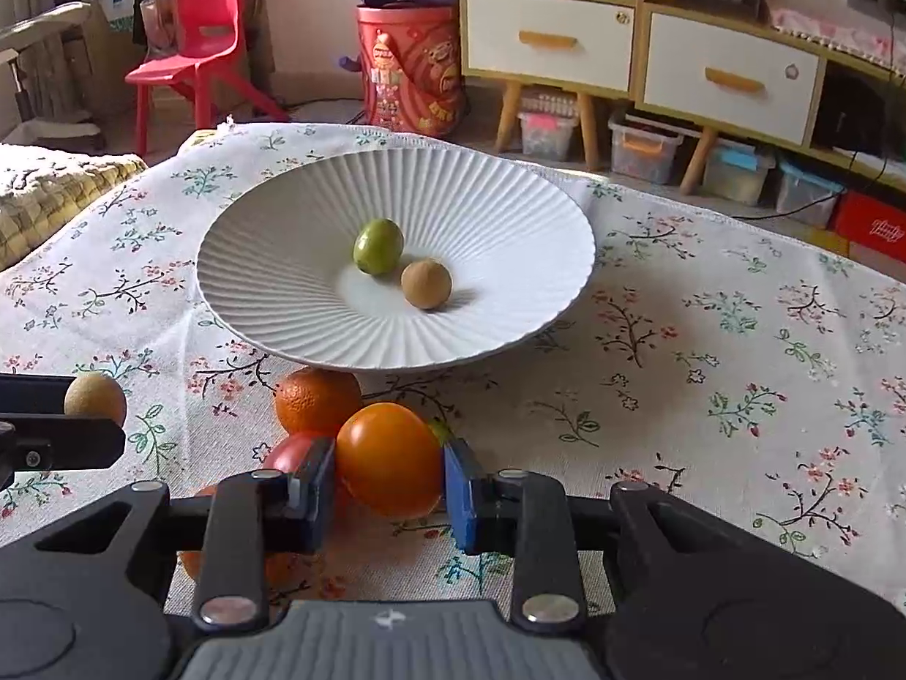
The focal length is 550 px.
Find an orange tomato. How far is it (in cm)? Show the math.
Location: (390, 458)
Edges: (389, 402), (389, 516)
Size in the image = 516 - 402 = 114 px
Real size: about 3.1 cm
Depth = focal length * real size / size in the image = 550 * 3.1 / 114 = 15.0 cm
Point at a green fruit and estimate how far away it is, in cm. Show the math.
Location: (377, 246)
Edges: (368, 274), (389, 219)
Size in the image = sqrt((389 - 368)^2 + (274 - 219)^2) = 59 px
Real size: about 3.3 cm
Depth = focal length * real size / size in the image = 550 * 3.3 / 59 = 30.8 cm
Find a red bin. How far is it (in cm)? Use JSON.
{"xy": [412, 61], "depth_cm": 115.4}
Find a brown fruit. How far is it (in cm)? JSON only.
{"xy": [427, 284], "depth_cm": 27.3}
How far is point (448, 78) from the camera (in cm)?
120.5
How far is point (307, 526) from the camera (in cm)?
9.3
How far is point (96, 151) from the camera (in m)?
1.52
